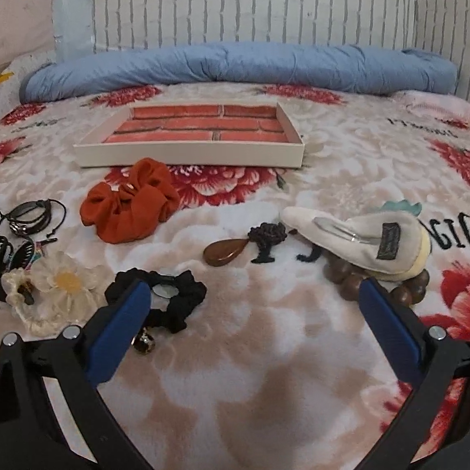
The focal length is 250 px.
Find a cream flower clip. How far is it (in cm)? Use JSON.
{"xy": [50, 288], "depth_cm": 12.9}
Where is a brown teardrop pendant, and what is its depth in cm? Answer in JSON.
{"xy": [223, 251], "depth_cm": 20.5}
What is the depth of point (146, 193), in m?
0.211
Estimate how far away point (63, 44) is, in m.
0.943
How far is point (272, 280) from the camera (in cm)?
18.7
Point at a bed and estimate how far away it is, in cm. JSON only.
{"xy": [293, 346], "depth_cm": 13.9}
